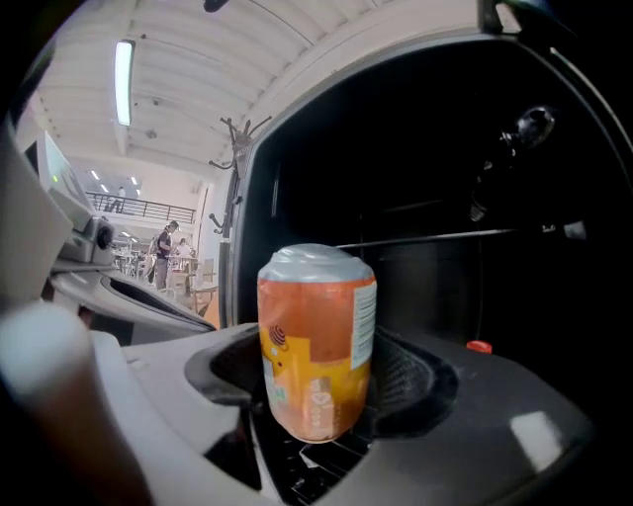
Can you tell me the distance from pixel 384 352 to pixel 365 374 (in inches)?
0.59

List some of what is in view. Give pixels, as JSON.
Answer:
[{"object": "railed mezzanine", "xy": [148, 209]}]

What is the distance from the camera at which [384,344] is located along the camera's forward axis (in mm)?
63

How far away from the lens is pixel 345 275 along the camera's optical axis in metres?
0.06

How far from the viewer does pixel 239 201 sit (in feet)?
0.58

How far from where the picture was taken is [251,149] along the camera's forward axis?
0.613ft

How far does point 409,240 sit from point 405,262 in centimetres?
23.2

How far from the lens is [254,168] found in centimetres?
17.7

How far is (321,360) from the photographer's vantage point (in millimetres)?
52

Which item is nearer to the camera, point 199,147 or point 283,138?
point 283,138

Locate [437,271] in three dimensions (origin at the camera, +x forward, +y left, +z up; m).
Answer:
(0.276, -0.265, -0.042)

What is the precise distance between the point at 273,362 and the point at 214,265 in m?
2.30

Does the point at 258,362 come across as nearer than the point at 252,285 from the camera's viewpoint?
Yes

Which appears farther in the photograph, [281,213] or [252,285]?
[281,213]

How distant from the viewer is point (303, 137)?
164 millimetres

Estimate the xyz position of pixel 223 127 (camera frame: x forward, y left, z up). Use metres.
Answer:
(1.655, 1.444, 1.905)

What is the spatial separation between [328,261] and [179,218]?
6416mm

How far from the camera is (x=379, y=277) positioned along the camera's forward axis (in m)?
0.36
